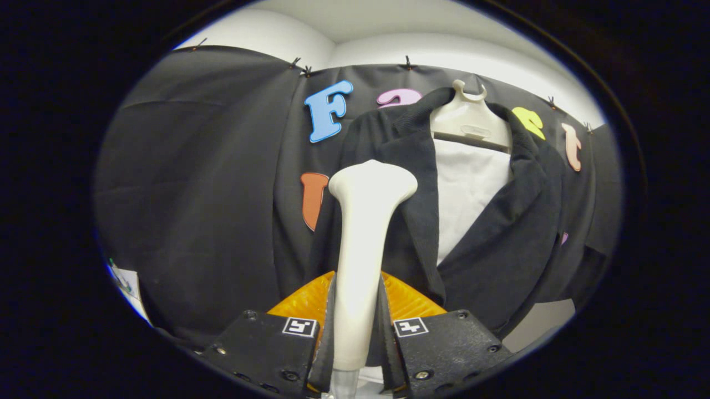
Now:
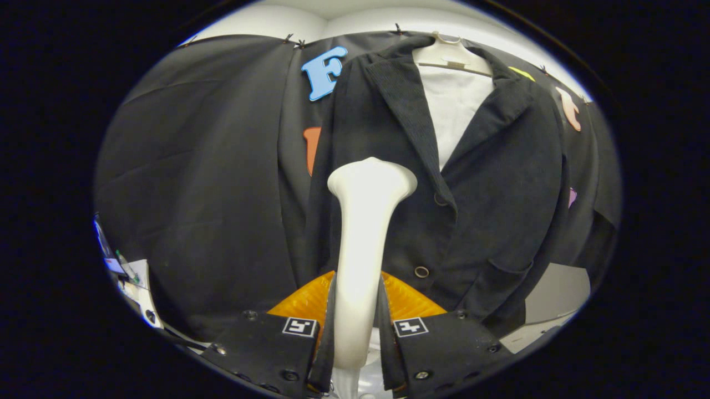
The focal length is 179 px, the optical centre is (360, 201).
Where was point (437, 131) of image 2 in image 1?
[441, 226]
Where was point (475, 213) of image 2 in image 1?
[461, 301]
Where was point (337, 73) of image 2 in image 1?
[340, 114]
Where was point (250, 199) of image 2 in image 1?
[244, 237]
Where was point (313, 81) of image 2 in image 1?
[315, 120]
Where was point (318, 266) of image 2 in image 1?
hidden
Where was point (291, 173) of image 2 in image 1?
[286, 217]
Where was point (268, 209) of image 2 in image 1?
[261, 248]
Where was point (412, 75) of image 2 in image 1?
[427, 156]
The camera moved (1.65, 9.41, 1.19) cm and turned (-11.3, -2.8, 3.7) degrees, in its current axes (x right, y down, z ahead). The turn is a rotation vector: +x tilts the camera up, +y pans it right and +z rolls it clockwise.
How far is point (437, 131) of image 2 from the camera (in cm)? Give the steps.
In image 1: (441, 226)
Lens distortion: too large to triangulate
Depth ≈ 19.9 cm
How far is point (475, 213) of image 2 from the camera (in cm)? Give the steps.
In image 1: (461, 301)
Lens distortion: too large to triangulate
Depth ≈ 18.6 cm
